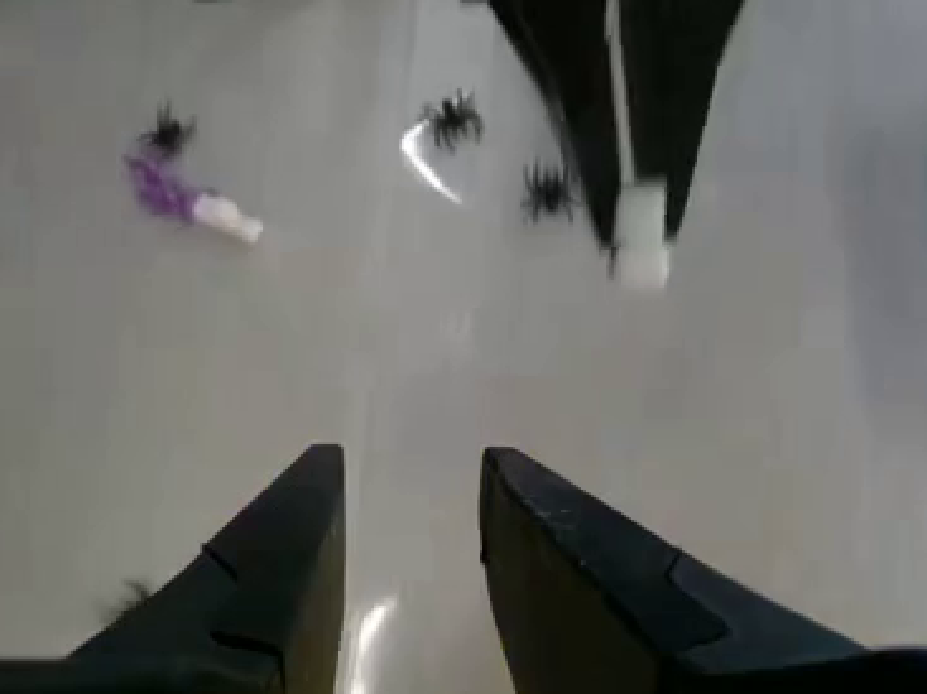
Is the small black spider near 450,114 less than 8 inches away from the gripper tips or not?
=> No
